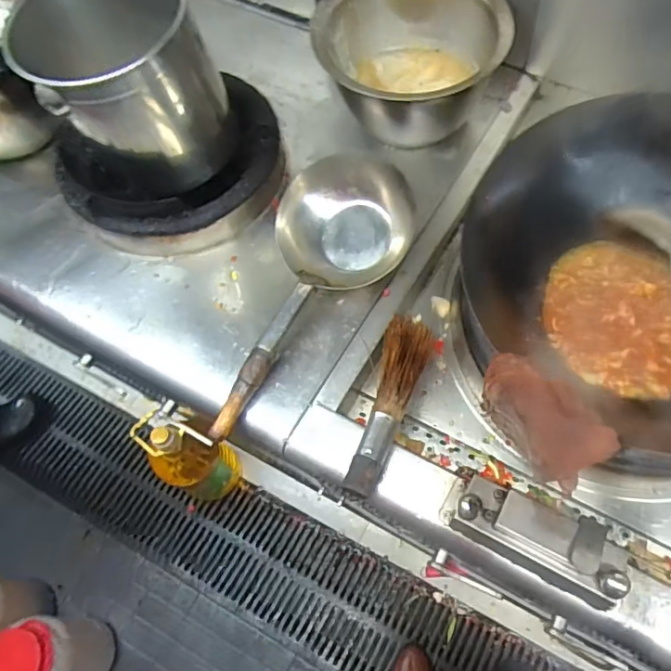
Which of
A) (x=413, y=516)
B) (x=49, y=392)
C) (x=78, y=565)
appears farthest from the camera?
(x=49, y=392)

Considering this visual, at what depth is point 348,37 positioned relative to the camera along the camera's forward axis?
942 mm

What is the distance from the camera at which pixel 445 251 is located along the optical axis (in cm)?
85.5

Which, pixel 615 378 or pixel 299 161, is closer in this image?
pixel 615 378

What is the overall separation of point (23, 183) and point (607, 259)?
3.428 feet

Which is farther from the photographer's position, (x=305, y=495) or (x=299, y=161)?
(x=305, y=495)

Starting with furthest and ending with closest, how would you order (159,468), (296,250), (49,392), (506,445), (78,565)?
(49,392) > (78,565) > (159,468) > (296,250) > (506,445)

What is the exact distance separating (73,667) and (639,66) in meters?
1.757

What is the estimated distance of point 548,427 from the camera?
0.539 m

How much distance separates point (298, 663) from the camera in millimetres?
1253

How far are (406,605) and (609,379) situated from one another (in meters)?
0.904

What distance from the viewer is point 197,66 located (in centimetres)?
80.0

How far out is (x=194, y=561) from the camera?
4.653 ft

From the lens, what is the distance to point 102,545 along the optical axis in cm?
147.4

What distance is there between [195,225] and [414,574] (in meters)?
0.994

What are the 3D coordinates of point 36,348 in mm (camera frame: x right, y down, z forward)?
(-943, 51, 1811)

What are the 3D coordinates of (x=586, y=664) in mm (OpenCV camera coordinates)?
(605, 796, 1155)

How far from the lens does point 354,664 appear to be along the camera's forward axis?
4.080 feet

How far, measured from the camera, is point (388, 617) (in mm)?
1283

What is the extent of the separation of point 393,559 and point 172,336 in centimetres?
87.5

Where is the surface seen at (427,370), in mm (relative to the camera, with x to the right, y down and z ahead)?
(138, 54, 771)

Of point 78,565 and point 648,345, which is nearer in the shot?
point 648,345

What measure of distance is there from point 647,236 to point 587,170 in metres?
0.232
